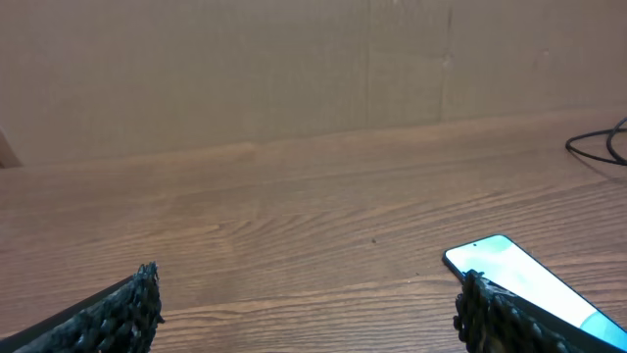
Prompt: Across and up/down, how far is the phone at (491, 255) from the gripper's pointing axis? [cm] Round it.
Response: Shift 17 centimetres to the right and 13 centimetres down.

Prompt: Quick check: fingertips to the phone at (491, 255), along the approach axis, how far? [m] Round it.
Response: Estimated 0.17 metres.

